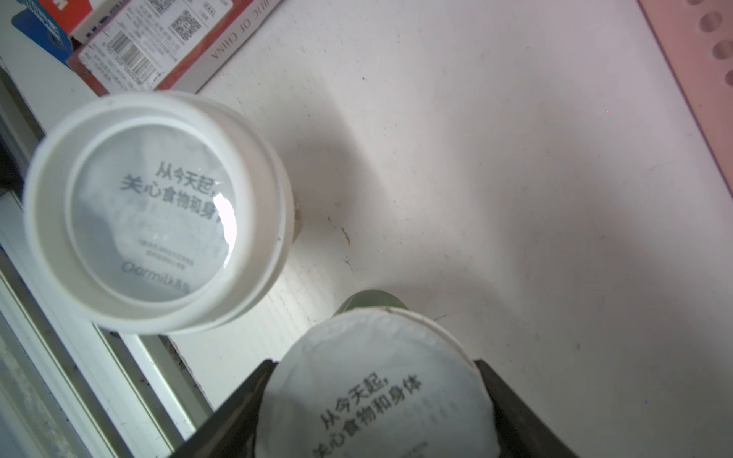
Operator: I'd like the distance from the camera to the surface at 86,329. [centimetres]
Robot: Looks like 14.8 cm.
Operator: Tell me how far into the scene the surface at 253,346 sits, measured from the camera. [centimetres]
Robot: Roughly 15.1 cm.
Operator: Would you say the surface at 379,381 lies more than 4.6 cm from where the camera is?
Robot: Yes
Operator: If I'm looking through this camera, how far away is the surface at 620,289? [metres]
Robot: Somewhere near 0.154 m.
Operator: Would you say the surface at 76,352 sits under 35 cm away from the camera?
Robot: Yes
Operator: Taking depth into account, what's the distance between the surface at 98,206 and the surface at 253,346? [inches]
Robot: Close to 4.0 in.
